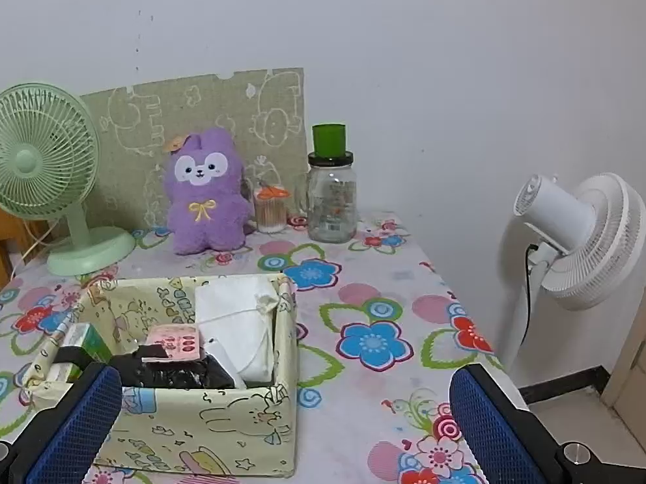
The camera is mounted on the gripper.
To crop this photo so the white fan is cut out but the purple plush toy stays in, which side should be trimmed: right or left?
Right.
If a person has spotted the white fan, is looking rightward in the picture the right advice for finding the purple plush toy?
No.
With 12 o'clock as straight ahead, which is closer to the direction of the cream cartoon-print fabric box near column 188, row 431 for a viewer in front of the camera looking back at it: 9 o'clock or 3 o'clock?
3 o'clock.
